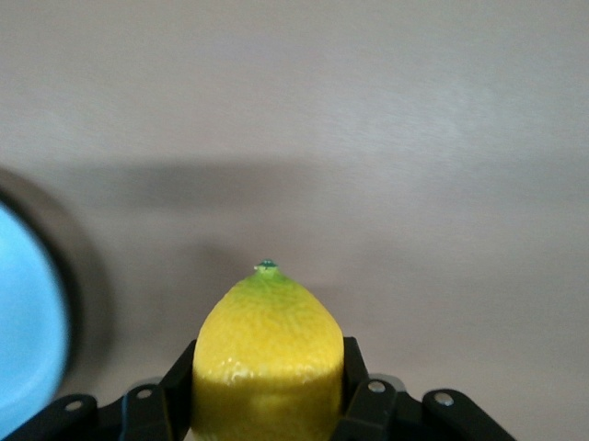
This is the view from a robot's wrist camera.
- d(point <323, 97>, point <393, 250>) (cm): 10.5
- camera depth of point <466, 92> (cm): 21.1
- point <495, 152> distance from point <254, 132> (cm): 14.9
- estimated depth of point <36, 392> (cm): 23.3
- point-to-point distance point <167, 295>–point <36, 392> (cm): 10.7
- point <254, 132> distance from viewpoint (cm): 21.7
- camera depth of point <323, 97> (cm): 21.3
